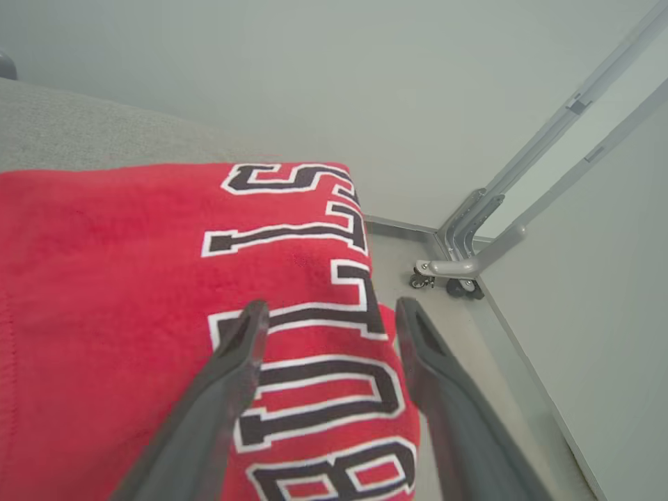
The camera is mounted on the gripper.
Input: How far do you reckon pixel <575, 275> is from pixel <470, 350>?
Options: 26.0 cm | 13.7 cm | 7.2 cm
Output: 26.0 cm
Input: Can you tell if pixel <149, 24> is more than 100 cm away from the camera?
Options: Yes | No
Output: No
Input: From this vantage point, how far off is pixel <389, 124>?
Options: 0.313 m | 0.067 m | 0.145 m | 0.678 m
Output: 0.678 m
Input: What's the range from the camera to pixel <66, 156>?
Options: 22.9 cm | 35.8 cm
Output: 22.9 cm
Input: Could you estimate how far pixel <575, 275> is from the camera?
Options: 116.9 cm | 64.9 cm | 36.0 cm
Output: 64.9 cm
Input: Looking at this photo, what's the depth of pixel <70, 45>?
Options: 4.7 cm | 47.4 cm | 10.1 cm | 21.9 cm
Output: 47.4 cm
